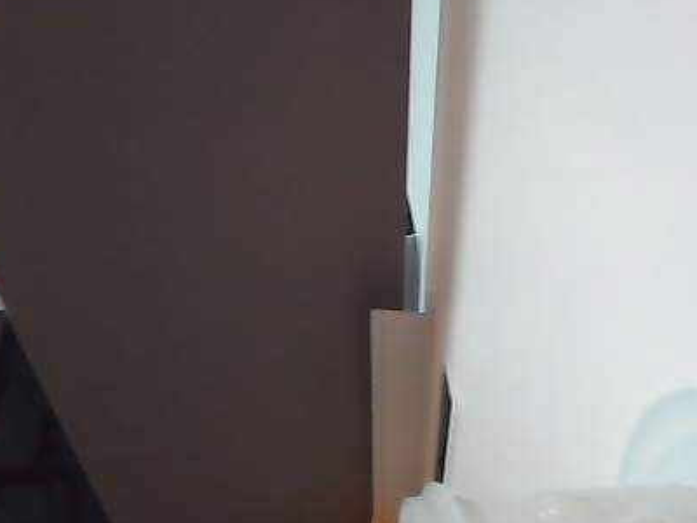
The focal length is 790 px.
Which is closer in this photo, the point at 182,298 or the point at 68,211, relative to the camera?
the point at 68,211

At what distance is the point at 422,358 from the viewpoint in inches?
27.11

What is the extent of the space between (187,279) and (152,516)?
1.226 ft

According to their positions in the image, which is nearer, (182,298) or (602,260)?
(602,260)

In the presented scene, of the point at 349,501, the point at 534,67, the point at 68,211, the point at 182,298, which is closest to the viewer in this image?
the point at 534,67

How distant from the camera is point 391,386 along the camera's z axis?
28.21 inches

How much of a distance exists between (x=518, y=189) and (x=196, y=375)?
0.458m

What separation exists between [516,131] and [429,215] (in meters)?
0.286

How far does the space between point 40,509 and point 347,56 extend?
213.13 inches

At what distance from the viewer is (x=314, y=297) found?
0.687 meters

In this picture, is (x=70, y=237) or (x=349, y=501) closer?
(x=70, y=237)

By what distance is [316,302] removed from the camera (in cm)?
69.2

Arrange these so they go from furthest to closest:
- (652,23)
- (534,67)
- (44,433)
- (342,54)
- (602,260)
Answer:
(44,433)
(342,54)
(534,67)
(602,260)
(652,23)

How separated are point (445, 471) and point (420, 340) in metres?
0.113

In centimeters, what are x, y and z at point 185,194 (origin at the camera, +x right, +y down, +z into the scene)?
(-11.8, -4.9, 60.1)

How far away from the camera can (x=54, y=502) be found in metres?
5.415

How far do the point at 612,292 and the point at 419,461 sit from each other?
58.4 centimetres

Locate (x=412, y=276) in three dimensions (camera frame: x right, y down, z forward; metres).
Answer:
(0.056, 0.013, 0.692)

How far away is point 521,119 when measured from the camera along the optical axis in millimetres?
355

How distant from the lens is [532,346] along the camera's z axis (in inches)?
14.08

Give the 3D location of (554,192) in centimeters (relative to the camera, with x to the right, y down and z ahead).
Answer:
(8.2, -2.8, 31.0)

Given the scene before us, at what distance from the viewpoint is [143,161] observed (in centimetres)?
57.9

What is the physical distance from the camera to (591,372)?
0.913 ft
